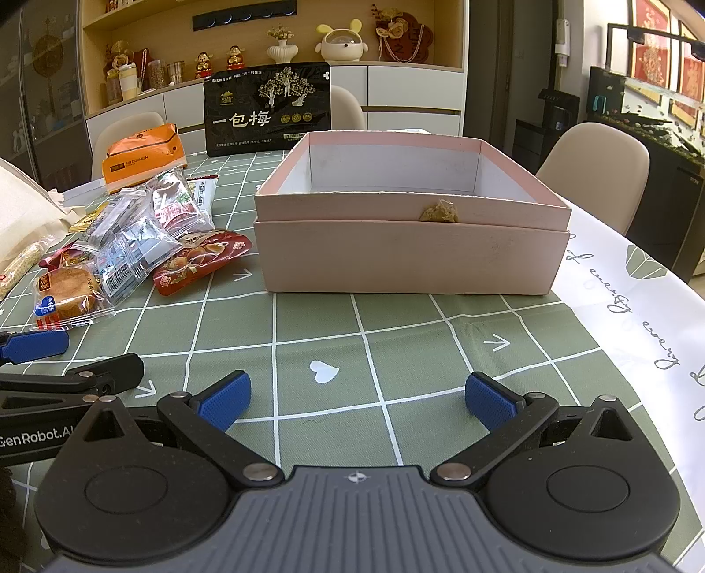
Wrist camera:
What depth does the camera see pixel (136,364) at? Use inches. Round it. 5 in.
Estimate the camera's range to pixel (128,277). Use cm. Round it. 21 cm.
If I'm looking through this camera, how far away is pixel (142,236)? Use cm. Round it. 23 cm.
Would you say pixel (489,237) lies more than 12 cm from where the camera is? Yes.
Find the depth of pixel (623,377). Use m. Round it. 0.15 m.
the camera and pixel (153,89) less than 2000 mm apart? Yes.
